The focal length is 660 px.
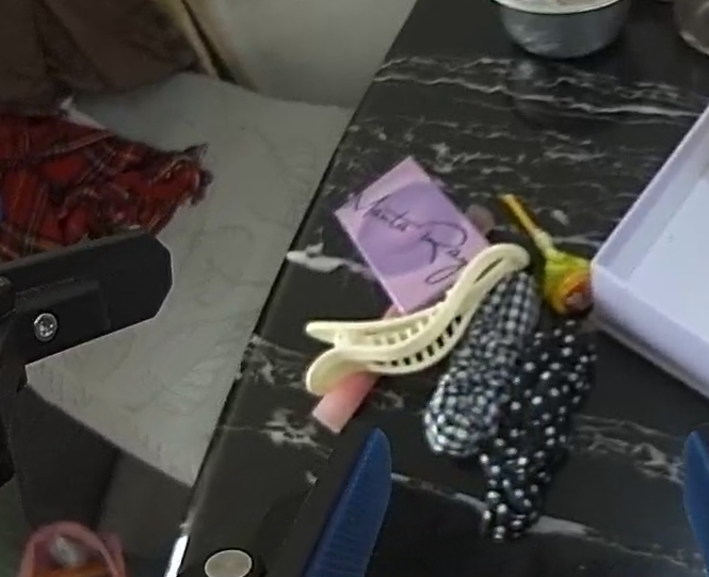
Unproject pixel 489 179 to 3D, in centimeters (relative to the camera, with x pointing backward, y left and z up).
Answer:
(-34.6, -7.2, 5.9)

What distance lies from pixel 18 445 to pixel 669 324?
1.05 metres

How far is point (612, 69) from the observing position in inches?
13.84

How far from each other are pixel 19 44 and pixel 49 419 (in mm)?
620

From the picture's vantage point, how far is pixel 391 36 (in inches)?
29.96

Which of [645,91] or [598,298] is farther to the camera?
[645,91]

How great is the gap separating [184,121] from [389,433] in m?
0.68

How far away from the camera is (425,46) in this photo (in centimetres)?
40.8

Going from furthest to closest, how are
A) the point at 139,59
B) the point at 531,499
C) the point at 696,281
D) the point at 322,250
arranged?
the point at 139,59 → the point at 322,250 → the point at 696,281 → the point at 531,499

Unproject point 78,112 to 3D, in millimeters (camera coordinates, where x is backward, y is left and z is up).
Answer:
(-809, 383, 223)

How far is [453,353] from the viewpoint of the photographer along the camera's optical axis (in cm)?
28.3

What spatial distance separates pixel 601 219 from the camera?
1.027 ft

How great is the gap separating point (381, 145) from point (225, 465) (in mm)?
200

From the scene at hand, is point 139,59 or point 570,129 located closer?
point 570,129

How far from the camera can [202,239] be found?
2.569 feet

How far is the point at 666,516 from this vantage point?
9.55 inches

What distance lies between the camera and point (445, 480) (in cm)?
28.4

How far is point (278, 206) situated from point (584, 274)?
0.53m

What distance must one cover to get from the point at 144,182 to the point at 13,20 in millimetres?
275

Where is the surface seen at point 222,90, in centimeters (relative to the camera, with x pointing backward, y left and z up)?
(-88.4, 19.6, 27.0)

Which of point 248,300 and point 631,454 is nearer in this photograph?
point 631,454

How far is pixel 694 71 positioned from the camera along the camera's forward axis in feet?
1.09

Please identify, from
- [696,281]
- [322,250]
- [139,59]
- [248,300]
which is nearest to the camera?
[696,281]
